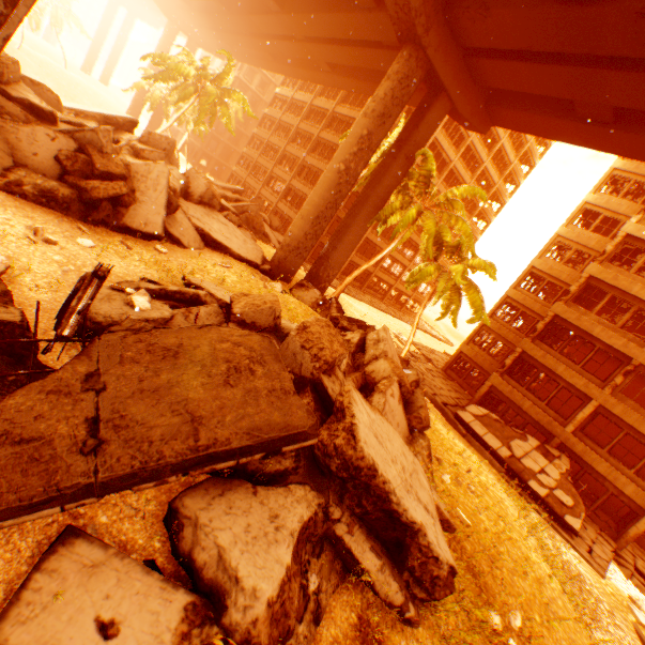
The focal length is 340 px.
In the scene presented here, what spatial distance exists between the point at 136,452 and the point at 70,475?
1.85ft

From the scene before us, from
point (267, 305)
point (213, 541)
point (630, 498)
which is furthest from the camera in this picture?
point (630, 498)

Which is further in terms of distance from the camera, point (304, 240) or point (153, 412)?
point (304, 240)

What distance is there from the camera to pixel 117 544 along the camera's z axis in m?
3.99

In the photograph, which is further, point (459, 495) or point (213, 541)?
point (459, 495)

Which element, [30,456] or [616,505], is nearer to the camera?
[30,456]

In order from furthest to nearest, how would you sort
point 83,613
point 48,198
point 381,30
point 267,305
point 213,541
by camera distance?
point 381,30, point 48,198, point 267,305, point 213,541, point 83,613

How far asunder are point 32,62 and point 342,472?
67.2m

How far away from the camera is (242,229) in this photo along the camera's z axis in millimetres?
21263

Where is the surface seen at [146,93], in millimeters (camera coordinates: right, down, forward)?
(-24436, -31831, 47604)

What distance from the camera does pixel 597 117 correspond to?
1544 centimetres

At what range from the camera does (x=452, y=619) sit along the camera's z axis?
5.96 m

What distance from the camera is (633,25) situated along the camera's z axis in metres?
10.6

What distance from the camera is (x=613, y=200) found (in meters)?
25.1

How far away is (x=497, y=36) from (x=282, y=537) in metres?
20.1

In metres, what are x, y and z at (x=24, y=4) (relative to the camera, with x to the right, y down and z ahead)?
(-6.98, -7.45, 8.06)

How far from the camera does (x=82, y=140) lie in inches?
460

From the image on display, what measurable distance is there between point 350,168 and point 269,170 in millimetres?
28819

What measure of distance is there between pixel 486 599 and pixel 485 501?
4143mm

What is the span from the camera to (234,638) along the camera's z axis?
12.0ft

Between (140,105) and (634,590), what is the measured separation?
66.4 metres

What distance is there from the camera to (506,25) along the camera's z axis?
45.2ft

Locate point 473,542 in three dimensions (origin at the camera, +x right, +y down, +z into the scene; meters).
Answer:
(3.88, 5.63, 8.77)
